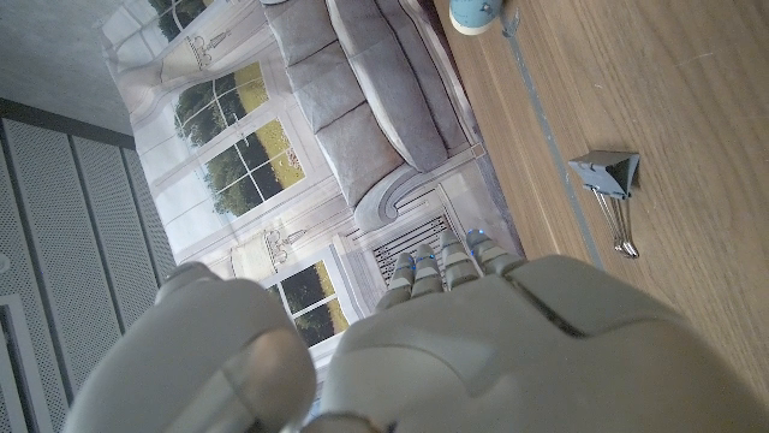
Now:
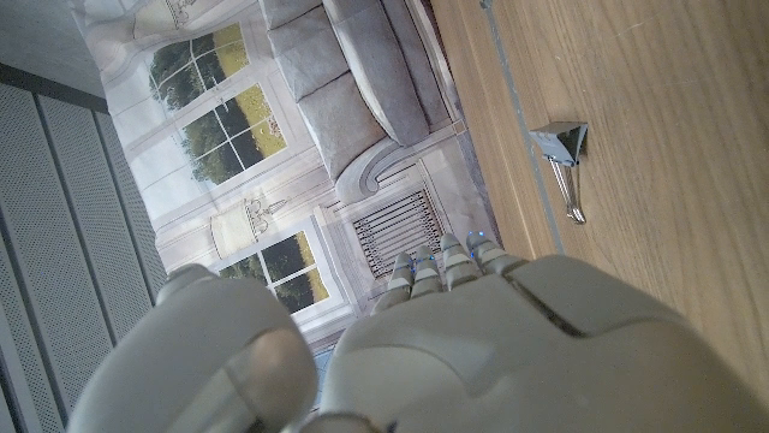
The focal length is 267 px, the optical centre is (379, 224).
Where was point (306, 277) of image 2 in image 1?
[327, 307]
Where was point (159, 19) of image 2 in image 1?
[184, 63]
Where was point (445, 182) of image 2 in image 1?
[466, 206]
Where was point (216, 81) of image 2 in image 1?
[237, 117]
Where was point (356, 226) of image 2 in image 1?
[376, 254]
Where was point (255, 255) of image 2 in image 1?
[274, 286]
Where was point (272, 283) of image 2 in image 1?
[292, 314]
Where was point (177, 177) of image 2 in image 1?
[199, 210]
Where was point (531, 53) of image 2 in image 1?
[565, 81]
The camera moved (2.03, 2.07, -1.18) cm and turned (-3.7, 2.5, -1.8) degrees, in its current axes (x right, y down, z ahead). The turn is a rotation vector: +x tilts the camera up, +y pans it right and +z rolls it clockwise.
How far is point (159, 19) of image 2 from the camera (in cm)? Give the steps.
Match in image 1: (184, 63)
Lens distortion: small, but non-square pixels can throw off triangulation
Estimated depth ≈ 75.5 cm
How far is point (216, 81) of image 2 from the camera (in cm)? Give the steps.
Match in image 1: (237, 117)
Lens distortion: small, but non-square pixels can throw off triangulation
Estimated depth ≈ 68.0 cm
